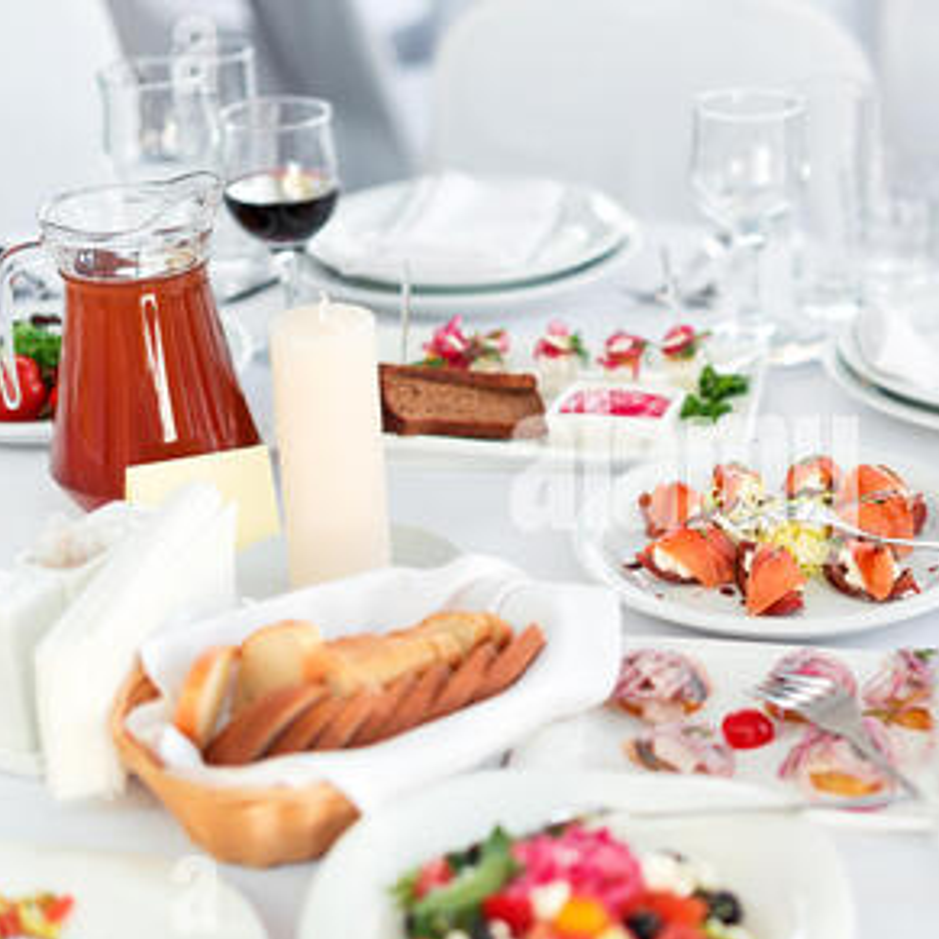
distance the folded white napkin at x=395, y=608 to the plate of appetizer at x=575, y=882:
0.28 meters
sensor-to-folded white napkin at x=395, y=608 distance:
1.51 meters
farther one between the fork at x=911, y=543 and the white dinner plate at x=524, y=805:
the fork
